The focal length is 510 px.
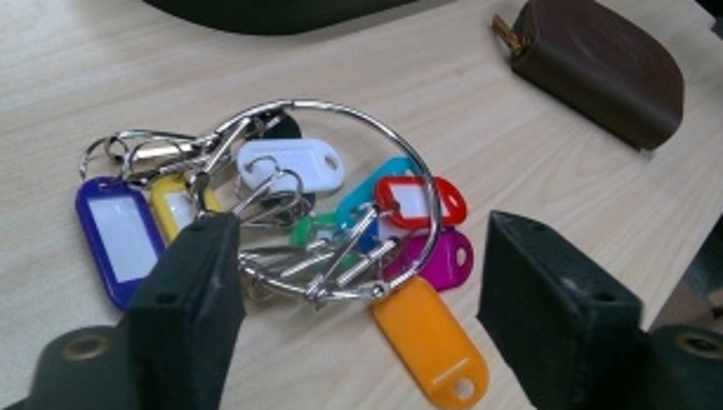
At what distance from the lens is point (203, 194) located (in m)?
0.16

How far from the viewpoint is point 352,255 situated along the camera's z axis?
0.17 metres

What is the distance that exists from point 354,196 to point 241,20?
0.09m

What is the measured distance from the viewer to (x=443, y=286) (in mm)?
191

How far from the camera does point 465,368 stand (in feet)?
0.54

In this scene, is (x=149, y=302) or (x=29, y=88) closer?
(x=149, y=302)

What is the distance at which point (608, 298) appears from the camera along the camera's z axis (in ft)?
0.25

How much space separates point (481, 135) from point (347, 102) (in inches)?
2.86

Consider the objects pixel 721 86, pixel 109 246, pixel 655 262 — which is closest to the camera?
pixel 109 246

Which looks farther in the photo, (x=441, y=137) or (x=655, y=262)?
(x=655, y=262)

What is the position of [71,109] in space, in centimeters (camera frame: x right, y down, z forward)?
(-9.8, -3.2, 16.6)

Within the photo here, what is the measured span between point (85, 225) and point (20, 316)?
0.100ft

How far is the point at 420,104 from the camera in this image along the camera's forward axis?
9.87 inches

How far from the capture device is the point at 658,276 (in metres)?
0.26

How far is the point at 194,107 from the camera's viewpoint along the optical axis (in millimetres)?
189

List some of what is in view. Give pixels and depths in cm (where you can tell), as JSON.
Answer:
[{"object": "big metal ring", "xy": [309, 206]}, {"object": "brown leather zip pouch", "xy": [599, 60], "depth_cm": 29.8}]

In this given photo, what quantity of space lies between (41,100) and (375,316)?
134 mm

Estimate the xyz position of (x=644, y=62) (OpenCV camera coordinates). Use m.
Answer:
(0.166, -0.084, 0.320)
